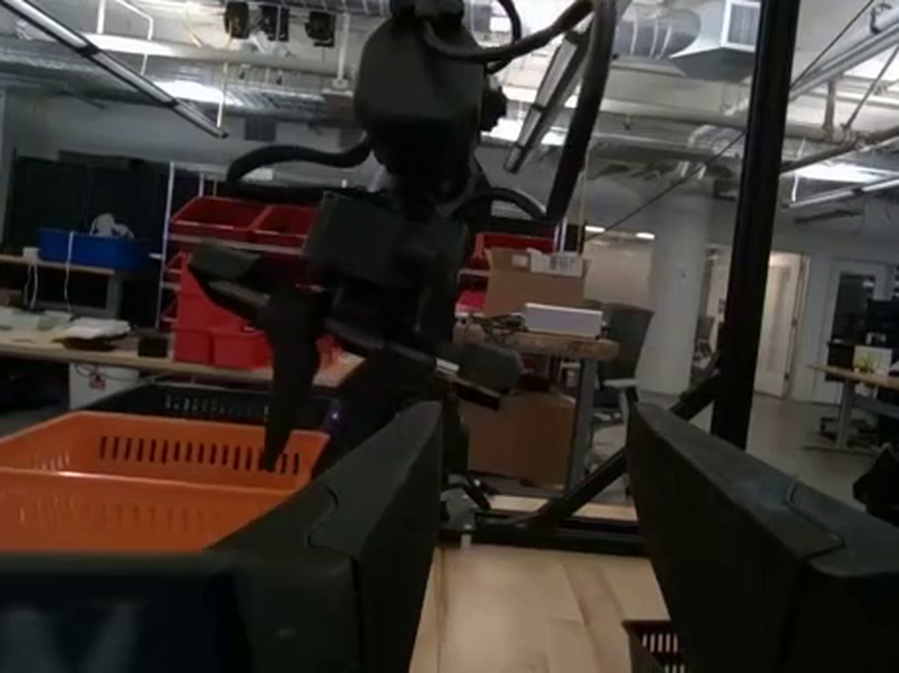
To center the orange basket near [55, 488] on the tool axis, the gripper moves 9.4 inches left and 5.4 inches down.
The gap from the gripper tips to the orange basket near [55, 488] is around 13.0 inches.
